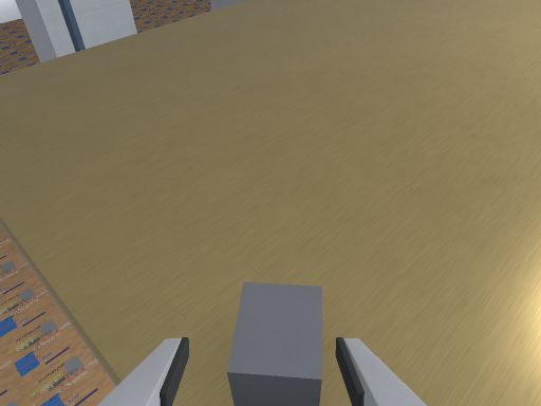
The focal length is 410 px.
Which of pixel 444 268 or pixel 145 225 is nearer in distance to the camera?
pixel 444 268

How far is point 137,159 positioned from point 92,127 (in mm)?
77

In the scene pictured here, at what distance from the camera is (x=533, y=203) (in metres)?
0.274

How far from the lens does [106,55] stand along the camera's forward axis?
0.509 meters

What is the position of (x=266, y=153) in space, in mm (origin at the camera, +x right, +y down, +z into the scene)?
(-3, -40, 331)

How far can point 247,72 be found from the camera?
454 millimetres

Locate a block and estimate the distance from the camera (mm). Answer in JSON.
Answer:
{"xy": [277, 346], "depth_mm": 159}

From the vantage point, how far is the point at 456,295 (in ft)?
0.724

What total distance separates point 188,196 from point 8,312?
51.12 inches

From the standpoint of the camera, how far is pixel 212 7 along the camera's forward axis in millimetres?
1289

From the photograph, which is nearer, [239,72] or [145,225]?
[145,225]

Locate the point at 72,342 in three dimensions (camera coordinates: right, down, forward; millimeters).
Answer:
(-578, 405, 1199)

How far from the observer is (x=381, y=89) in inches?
16.14

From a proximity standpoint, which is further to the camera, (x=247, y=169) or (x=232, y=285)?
(x=247, y=169)

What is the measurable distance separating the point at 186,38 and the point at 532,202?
1.475 ft

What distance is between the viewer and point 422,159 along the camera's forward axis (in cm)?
31.7

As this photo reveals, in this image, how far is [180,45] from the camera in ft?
1.722

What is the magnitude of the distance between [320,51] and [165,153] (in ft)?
0.842
